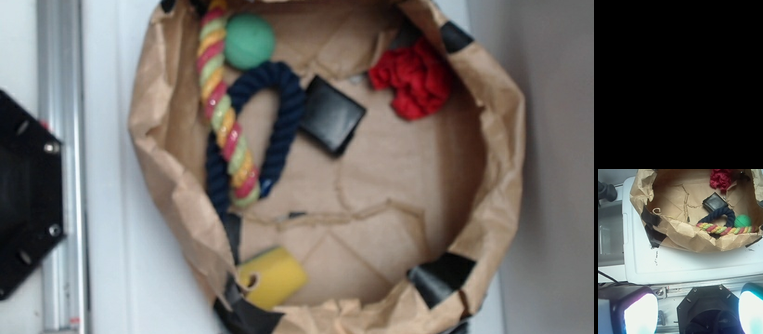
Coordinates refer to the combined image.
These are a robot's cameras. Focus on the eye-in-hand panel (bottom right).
### the sponge at column 742, row 221 vs the bag at column 690, row 234, which is further away
the sponge

### Tell me if the sponge at column 742, row 221 is wider than 2.4 centimeters.
yes

